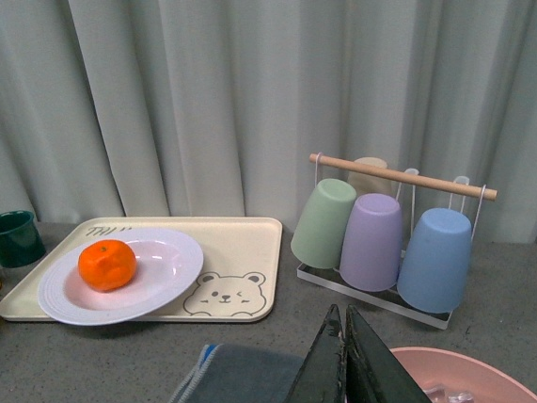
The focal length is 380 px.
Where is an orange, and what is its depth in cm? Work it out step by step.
Location: (107, 263)
Edges: (99, 241), (115, 289)
Size in pixels = sqrt((115 - 99)^2 + (289 - 241)^2) = 51 px
Real size: about 7.3 cm
Depth = focal length * real size / size in pixels = 380 * 7.3 / 51 = 54.4 cm
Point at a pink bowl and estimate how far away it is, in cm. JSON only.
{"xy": [500, 397], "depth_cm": 30.6}
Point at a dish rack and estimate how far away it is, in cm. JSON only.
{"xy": [389, 300], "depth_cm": 52.1}
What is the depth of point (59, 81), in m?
0.577
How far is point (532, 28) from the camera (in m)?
0.546
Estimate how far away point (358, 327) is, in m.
0.089
